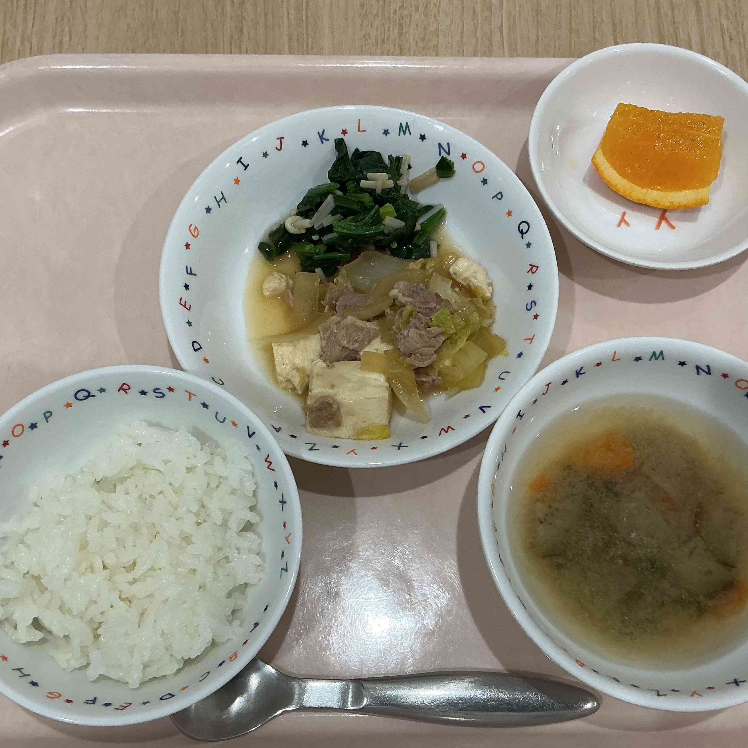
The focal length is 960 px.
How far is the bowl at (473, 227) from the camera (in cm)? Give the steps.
Edge pixels: (159, 286), (557, 286)
Actual size parallel to the image plane ≈ 15.1 cm
Apparent size = 557 − 159 = 398 px
Depth = focal length × actual size ÷ apparent size = 960 × 15.1 ÷ 398 = 36.4 cm
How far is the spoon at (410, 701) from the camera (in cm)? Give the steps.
Edge pixels: (170, 717), (596, 695)
Actual size parallel to the image plane ≈ 14.4 cm
Apparent size = √((596 − 170)² + (717 − 695)²) = 427 px
Depth = focal length × actual size ÷ apparent size = 960 × 14.4 ÷ 427 = 32.4 cm
